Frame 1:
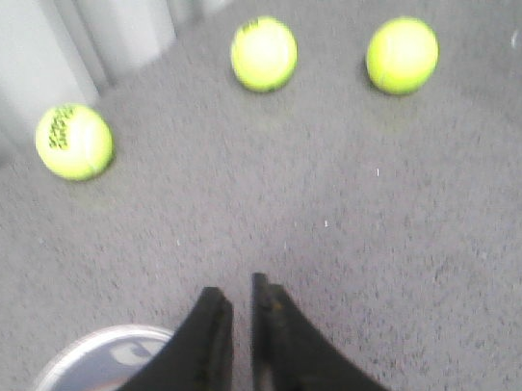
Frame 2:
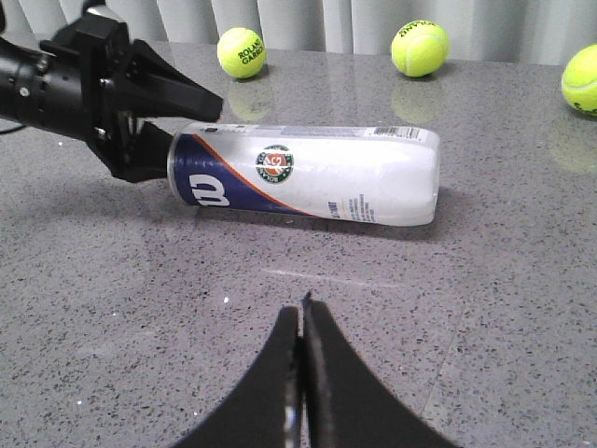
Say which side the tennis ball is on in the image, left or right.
right
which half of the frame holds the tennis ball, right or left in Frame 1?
left
